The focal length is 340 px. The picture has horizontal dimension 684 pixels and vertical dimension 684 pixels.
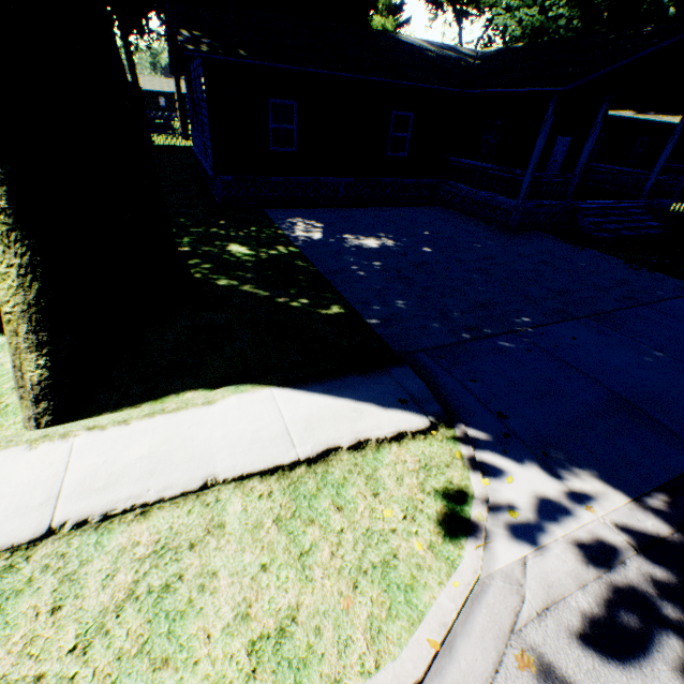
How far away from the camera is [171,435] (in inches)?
153

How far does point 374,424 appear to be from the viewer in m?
4.25

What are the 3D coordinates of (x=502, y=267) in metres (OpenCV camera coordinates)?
(4.54, -2.11, 9.72)

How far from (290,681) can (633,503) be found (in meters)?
3.77

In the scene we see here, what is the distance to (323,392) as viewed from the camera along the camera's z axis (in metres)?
4.65

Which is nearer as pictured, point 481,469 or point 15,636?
point 15,636

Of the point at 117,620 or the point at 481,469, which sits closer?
the point at 117,620

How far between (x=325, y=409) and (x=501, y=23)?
5242 cm

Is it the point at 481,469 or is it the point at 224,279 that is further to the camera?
the point at 224,279

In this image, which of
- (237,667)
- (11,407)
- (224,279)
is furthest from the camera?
(224,279)

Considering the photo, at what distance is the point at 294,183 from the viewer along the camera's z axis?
13867 millimetres

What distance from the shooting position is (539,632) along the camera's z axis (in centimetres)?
267

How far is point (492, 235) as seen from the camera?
12563mm

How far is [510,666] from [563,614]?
65 centimetres

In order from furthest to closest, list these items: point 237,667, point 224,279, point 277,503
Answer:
1. point 224,279
2. point 277,503
3. point 237,667

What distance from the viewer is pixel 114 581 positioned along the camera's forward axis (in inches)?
105

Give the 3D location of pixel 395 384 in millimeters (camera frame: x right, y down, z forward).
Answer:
(761, 608, 4926)

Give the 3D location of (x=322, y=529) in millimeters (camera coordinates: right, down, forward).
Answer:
(-181, 1704, 3125)

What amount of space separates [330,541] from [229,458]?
1381 mm

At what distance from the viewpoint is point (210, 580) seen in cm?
272

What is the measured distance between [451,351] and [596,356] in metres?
2.60

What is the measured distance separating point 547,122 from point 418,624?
1401cm

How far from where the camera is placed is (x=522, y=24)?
35750mm
